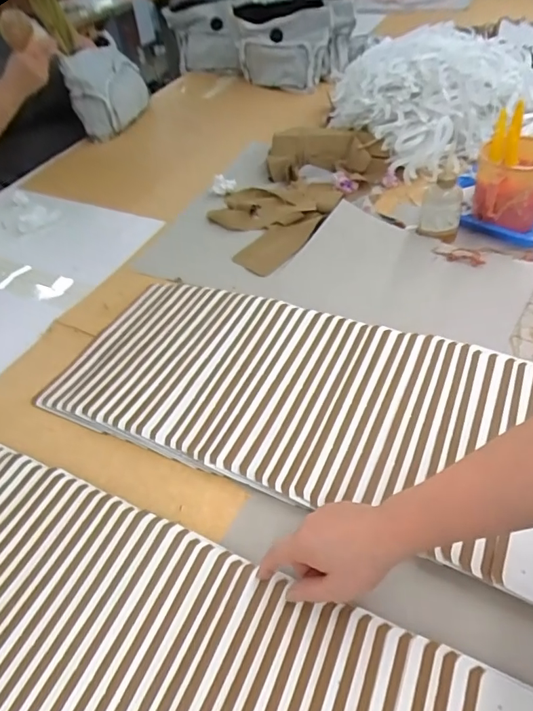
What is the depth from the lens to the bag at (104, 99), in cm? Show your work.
Opposite edges: (81, 50), (109, 139)
Actual size parallel to the image plane: about 22.9 cm
Size in pixels = sqrt((109 - 81)^2 + (139 - 50)^2) = 93 px
Focal length: about 470 px
Depth = focal length * actual size / size in pixels = 470 * 22.9 / 93 = 115.7 cm
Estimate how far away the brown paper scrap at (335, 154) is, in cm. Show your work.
Opposite edges: (267, 155), (388, 156)
Actual size parallel to the image plane: about 25.4 cm
Size in pixels = sqrt((388 - 267)^2 + (156 - 155)^2) = 121 px
Depth = focal length * actual size / size in pixels = 470 * 25.4 / 121 = 98.7 cm
